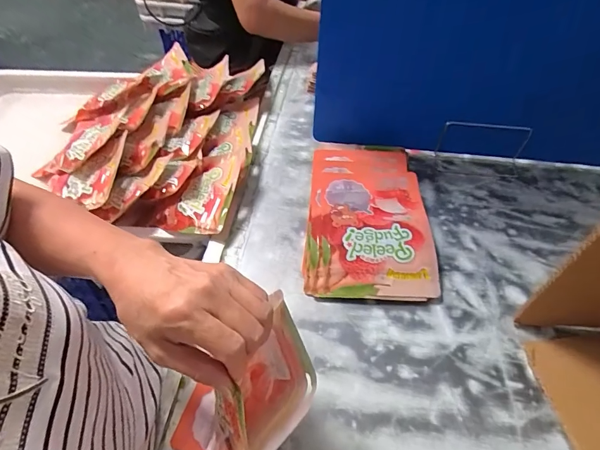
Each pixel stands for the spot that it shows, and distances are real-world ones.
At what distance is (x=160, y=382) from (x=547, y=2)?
1.629ft

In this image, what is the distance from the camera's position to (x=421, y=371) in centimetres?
42.4

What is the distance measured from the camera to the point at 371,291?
1.571ft

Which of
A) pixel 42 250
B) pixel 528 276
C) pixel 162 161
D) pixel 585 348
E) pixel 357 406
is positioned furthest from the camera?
pixel 162 161

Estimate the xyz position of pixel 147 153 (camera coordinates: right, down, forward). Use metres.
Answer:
(-0.279, -0.132, 0.664)

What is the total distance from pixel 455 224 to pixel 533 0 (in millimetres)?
366

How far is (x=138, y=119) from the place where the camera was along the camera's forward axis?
72.0 centimetres

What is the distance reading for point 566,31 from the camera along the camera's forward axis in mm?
318

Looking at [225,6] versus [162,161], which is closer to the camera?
[162,161]

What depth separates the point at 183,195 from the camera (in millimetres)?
584

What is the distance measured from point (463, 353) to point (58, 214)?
461 millimetres

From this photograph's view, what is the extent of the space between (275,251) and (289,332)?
260 mm

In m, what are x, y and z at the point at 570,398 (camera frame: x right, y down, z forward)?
(0.307, 0.197, 0.411)

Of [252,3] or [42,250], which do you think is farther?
[252,3]

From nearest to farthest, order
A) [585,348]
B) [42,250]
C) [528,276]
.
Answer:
1. [42,250]
2. [585,348]
3. [528,276]

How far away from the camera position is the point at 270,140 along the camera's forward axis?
705 mm

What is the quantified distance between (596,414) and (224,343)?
17.15 inches

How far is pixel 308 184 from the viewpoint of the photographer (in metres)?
0.625

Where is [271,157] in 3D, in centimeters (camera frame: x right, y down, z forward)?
(-5.3, -12.4, 66.9)

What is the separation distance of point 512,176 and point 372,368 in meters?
0.460

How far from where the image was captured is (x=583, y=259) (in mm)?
353

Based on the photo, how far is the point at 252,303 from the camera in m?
0.254

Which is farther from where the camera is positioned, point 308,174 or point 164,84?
point 164,84
